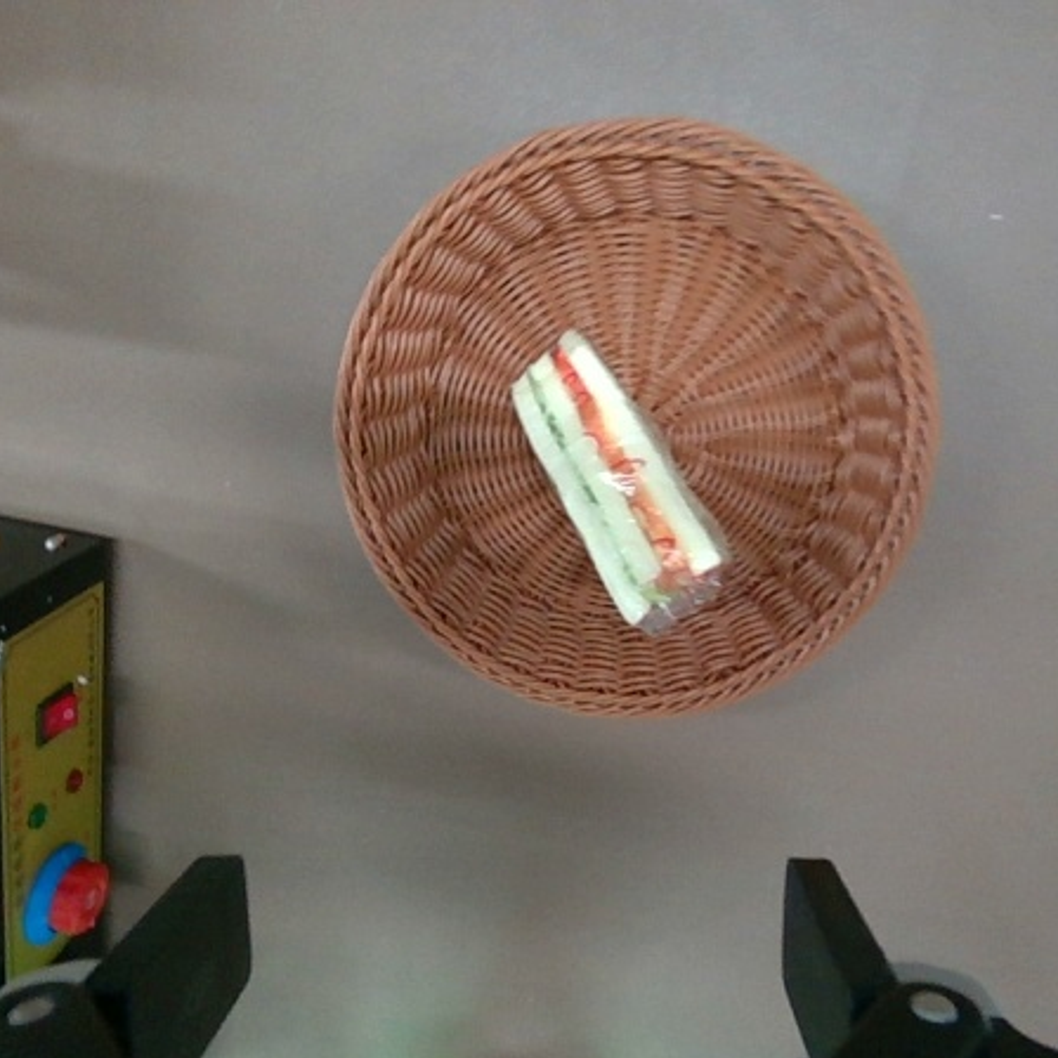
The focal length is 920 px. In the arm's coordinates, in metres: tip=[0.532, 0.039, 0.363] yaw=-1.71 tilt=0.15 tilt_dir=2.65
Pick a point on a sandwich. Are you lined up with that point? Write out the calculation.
Sandwich: pixel (619, 478)
Where the gripper would land: (591, 517)
Offset right in the image: about 0.014 m
Offset up in the image: about 0.018 m
Image right, in the arm's axes = (cos(yaw), sin(yaw)) = (cos(-1.71), sin(-1.71)) = (-0.139, -0.990)
Image up, in the arm's axes = (-sin(yaw), cos(yaw)) = (0.990, -0.139)
Move = offset right * image right + offset up * image up = 0.014 * (-0.139, -0.990) + 0.018 * (0.990, -0.139) = (0.016, -0.016) m
Goal = tip + move = (0.532, 0.039) + (0.016, -0.016) = (0.548, 0.023) m
Distance to move = sqrt(0.016^2 + (-0.016)^2) = 0.023 m
Lined up (within 0.02 m)? 0.023 >= 0.02, so no
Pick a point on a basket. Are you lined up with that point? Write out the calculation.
Basket: pixel (775, 308)
Where the gripper would land: (591, 517)
Offset right in the image: about 0.091 m
Offset up in the image: about 0.090 m
Image right, in the arm's axes = (cos(yaw), sin(yaw)) = (cos(-1.71), sin(-1.71)) = (-0.139, -0.990)
Image up, in the arm's axes = (-sin(yaw), cos(yaw)) = (0.990, -0.139)
Move = offset right * image right + offset up * image up = 0.091 * (-0.139, -0.990) + 0.090 * (0.990, -0.139) = (0.076, -0.103) m
Goal = tip + move = (0.532, 0.039) + (0.076, -0.103) = (0.608, -0.064) m
Distance to move = sqrt(0.076^2 + (-0.103)^2) = 0.128 m
Lined up (within 0.02 m)? 0.128 >= 0.02, so no
